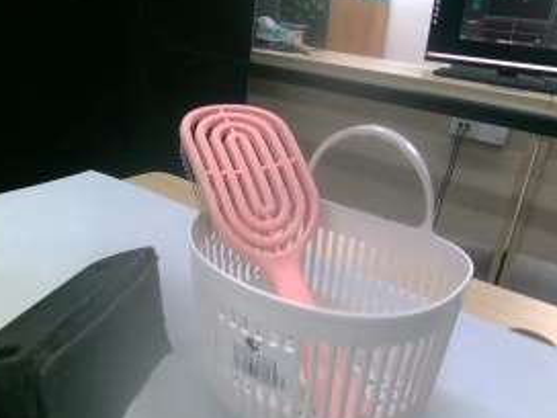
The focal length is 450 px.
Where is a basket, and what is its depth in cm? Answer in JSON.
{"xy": [386, 273], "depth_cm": 28.9}
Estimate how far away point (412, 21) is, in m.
2.835
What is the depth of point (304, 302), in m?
0.262
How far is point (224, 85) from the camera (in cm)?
131.7
